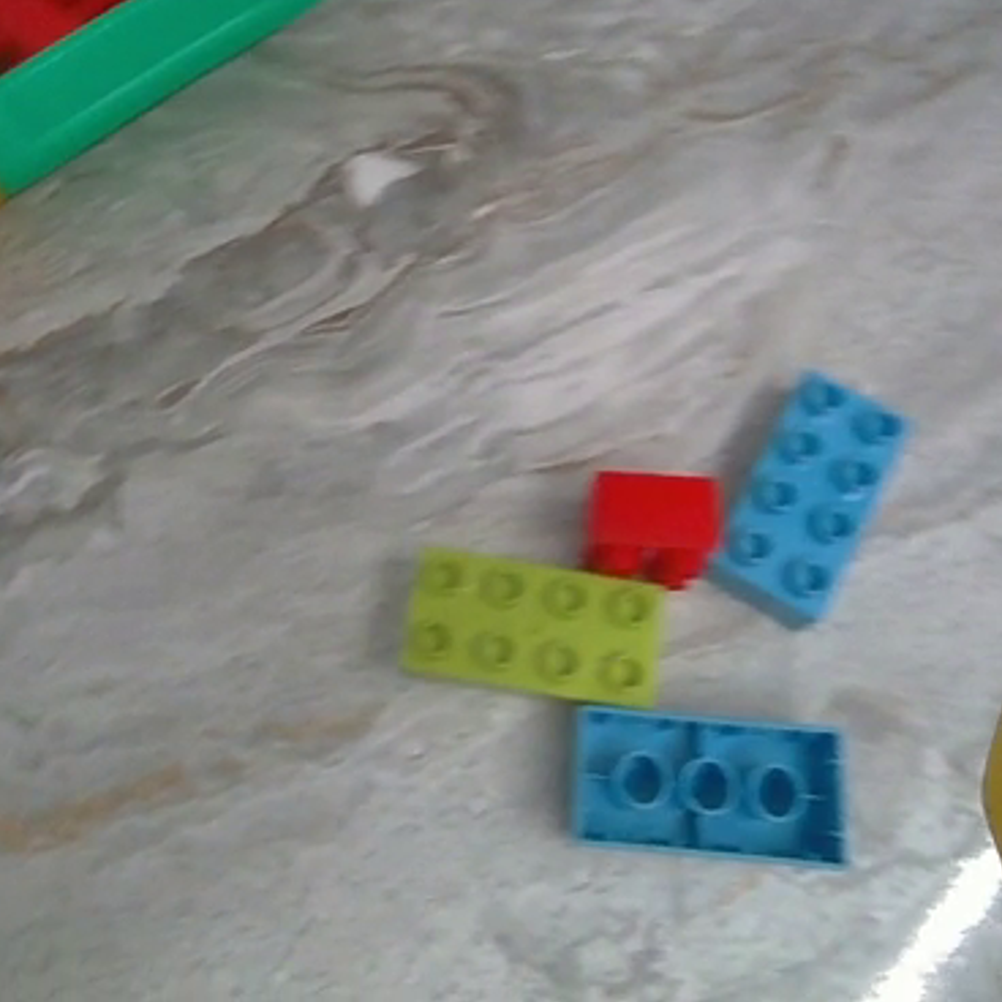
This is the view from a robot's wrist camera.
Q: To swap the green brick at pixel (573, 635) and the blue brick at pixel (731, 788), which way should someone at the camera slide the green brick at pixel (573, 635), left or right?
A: right
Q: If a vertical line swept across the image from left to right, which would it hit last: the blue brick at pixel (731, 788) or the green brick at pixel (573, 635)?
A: the blue brick
